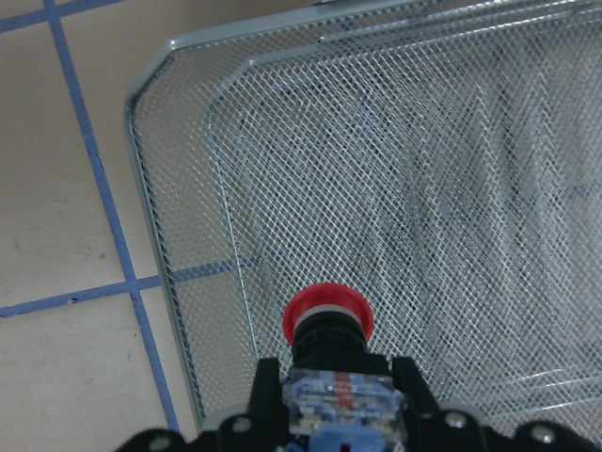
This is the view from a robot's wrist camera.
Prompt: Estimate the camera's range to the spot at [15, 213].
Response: ~0.385 meters

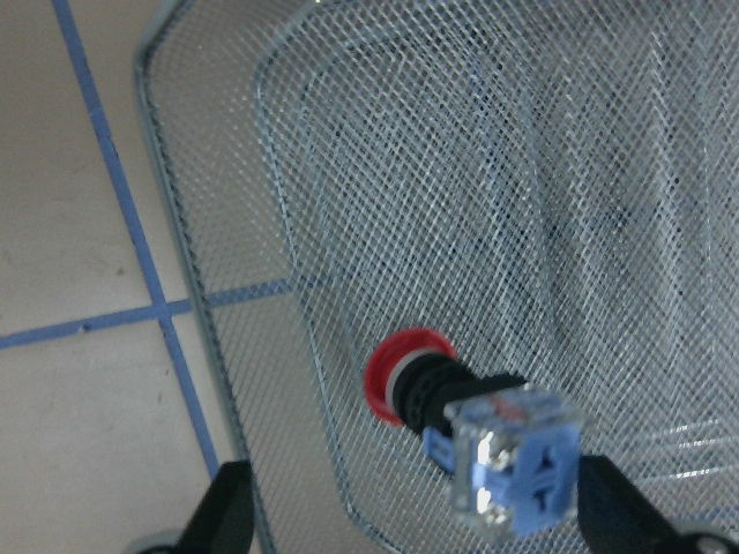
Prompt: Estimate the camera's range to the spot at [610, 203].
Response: ~0.305 meters

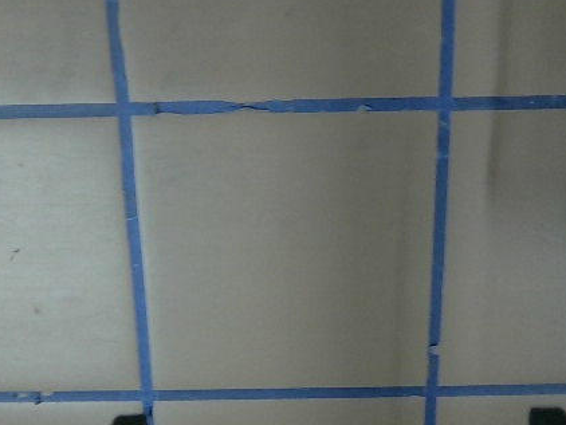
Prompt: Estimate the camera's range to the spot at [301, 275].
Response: ~0.497 meters

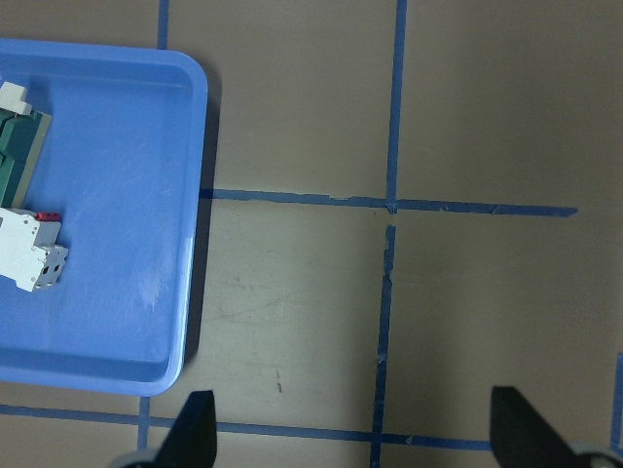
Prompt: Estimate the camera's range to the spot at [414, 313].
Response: ~0.457 meters

